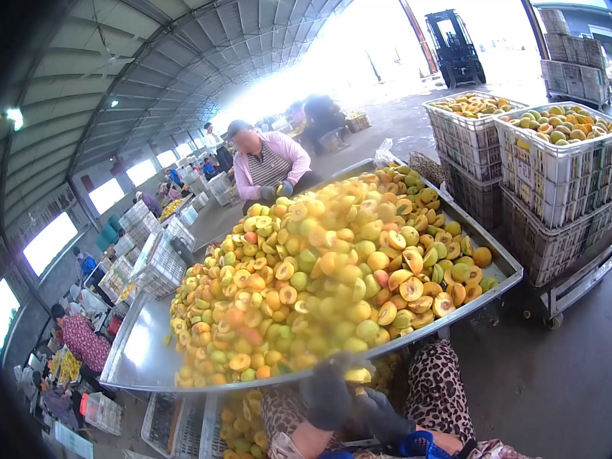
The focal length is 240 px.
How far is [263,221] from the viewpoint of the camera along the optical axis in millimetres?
943

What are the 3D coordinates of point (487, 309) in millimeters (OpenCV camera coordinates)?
(786, 359, 758)

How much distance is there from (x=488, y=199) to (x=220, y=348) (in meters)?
1.196

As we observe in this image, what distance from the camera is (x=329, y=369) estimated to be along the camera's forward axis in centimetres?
31.5

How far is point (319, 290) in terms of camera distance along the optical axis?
0.706 m

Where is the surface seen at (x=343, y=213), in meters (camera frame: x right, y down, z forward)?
(0.126, -0.055, 0.783)

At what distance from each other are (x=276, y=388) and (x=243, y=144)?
1453 millimetres

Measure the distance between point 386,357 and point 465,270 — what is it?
1.326ft

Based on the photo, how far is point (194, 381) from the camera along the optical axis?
0.670 meters

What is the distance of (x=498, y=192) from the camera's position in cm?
72.4

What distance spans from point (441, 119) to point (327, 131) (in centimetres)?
299.6

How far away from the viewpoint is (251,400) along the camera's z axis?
70.1 centimetres

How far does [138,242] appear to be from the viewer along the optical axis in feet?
11.355

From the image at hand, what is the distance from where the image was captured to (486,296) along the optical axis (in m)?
0.413

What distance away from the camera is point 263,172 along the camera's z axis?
1.591 meters

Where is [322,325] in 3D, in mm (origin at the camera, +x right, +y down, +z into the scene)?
(42, 275, 632)
